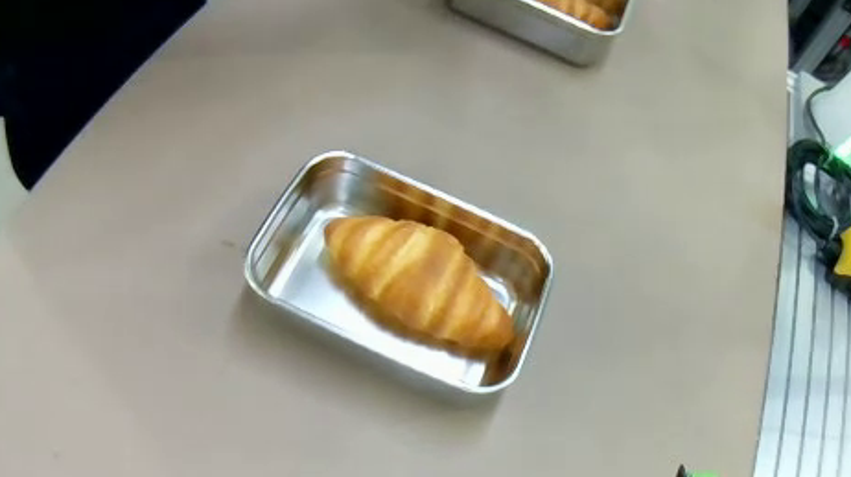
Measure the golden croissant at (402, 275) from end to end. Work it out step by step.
Physical size ~ 12.6 cm
Endpoints: (328, 252), (502, 306)
Size in the image = sqrt((502 - 328)**2 + (306 - 252)**2) = 182 px
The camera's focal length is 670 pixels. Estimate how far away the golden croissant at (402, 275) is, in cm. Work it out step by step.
Depth = focal length * physical size / size in the image = 670 * 12.6 / 182 = 46.4 cm
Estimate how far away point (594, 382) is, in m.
0.482
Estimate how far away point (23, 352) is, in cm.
37.8
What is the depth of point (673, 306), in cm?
53.4
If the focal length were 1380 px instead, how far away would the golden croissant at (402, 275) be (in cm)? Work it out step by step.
Depth = focal length * physical size / size in the image = 1380 * 12.6 / 182 = 95.5 cm
